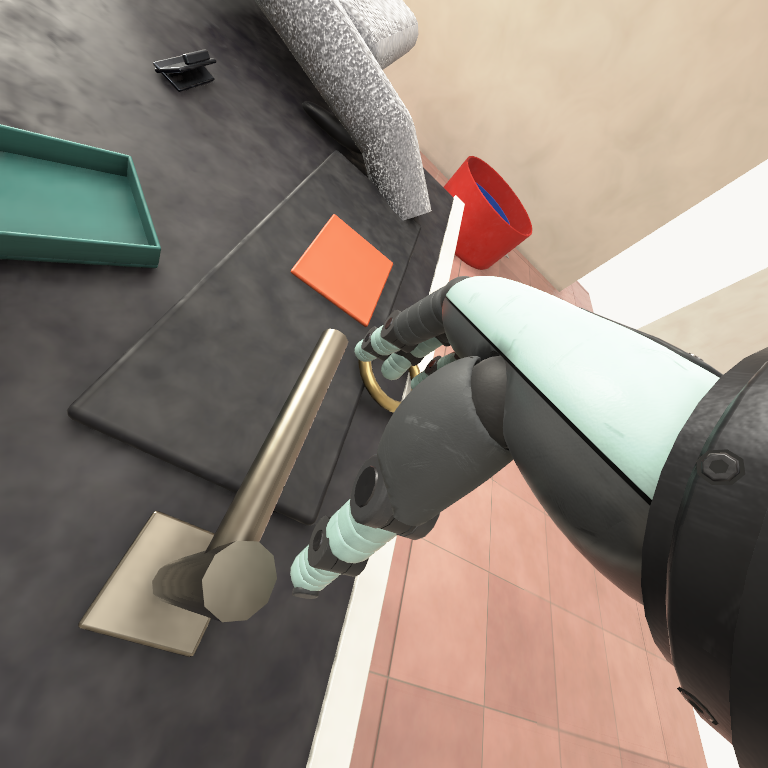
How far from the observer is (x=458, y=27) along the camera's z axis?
2.53 metres

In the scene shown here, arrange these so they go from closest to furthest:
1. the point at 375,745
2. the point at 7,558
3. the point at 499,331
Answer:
1. the point at 499,331
2. the point at 7,558
3. the point at 375,745

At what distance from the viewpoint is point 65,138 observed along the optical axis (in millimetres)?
384

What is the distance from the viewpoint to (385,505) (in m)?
0.09

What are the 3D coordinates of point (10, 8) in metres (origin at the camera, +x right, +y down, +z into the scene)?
(-0.453, -0.455, 0.411)

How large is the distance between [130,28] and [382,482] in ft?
2.65

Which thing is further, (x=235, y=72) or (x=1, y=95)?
(x=235, y=72)

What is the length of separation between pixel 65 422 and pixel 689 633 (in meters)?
0.39

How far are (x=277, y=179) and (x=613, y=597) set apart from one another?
8.681 ft

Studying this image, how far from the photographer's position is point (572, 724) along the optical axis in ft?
4.73

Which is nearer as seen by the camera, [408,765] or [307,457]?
[307,457]

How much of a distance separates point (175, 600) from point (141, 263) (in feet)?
1.13

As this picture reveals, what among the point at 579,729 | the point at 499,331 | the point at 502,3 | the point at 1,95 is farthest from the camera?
the point at 502,3

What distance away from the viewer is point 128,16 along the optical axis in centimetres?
52.5

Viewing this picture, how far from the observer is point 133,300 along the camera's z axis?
1.161 feet

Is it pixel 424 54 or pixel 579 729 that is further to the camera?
pixel 424 54

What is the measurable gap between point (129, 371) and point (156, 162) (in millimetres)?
315

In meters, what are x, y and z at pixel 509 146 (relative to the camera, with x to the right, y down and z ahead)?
(1.108, -2.096, 2.995)

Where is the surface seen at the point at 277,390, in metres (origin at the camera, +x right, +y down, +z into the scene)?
(-0.122, 0.007, 0.388)

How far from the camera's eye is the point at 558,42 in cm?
247.0

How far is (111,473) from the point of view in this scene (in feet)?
0.94

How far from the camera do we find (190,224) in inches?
17.07

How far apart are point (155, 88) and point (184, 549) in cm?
63.1
